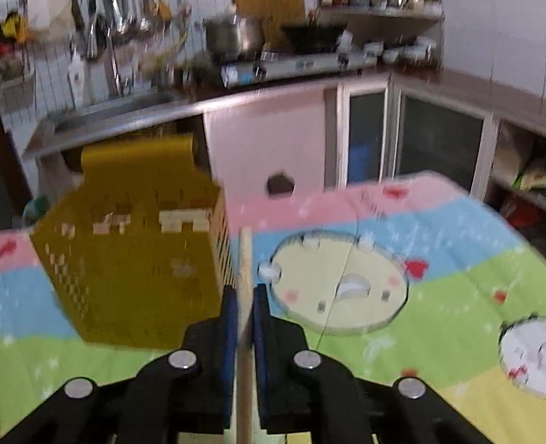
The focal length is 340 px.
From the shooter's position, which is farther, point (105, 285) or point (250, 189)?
point (250, 189)

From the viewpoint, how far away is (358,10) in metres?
1.54

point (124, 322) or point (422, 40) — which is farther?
point (422, 40)

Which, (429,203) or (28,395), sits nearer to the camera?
(28,395)

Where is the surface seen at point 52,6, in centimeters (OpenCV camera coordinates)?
(-84.3, -83.6, 90.5)

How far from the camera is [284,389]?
7.3 centimetres

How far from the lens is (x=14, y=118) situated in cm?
114.3

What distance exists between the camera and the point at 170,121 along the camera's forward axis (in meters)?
1.11

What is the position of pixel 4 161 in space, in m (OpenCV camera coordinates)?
(-1.253, -0.271, 1.199)

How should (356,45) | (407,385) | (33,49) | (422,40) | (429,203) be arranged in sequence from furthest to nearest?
1. (356,45)
2. (422,40)
3. (33,49)
4. (429,203)
5. (407,385)

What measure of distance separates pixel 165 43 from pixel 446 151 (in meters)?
1.34

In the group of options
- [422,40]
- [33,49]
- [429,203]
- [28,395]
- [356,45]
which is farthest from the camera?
[356,45]

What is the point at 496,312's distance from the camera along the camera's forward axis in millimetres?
265

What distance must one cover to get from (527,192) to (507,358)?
1138mm

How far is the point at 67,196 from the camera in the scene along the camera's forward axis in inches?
10.39

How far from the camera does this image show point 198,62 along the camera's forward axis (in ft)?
4.34

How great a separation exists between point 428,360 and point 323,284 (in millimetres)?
130

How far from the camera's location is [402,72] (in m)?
1.43

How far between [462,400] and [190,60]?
5.216 feet

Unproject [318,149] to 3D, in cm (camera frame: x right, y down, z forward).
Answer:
(20.4, -31.8, 145.7)

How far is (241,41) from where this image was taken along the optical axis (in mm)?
1168

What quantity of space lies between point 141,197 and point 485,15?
1913 millimetres

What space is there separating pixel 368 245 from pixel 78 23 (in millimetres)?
1429
